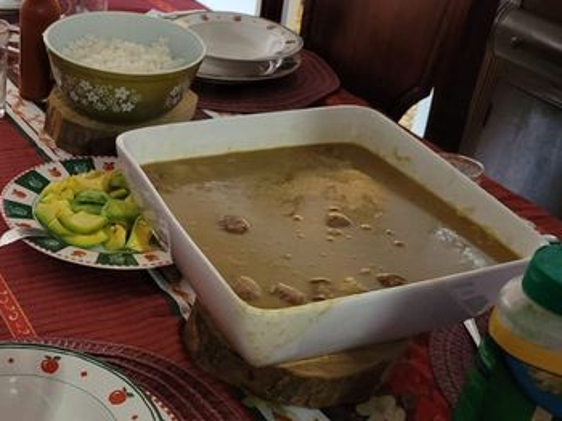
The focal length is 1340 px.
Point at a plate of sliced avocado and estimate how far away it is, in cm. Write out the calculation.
Location: (84, 214)
Edges: (10, 180), (171, 256)
Size in pixels = sqrt((171 - 10)^2 + (256 - 180)^2) = 178 px
True size: about 19.3 cm
Distance from the camera = focal length * true size / size in pixels = 1340 * 19.3 / 178 = 145.3 cm
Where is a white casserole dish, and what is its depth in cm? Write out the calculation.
Location: (329, 312)
Edges: (130, 180), (519, 273)
Size in pixels = sqrt((519 - 130)^2 + (273 - 180)^2) = 400 px
True size: about 35.2 cm
Distance from the camera = focal length * true size / size in pixels = 1340 * 35.2 / 400 = 117.9 cm
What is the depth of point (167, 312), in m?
1.366
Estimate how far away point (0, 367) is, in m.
1.156
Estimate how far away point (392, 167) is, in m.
1.442
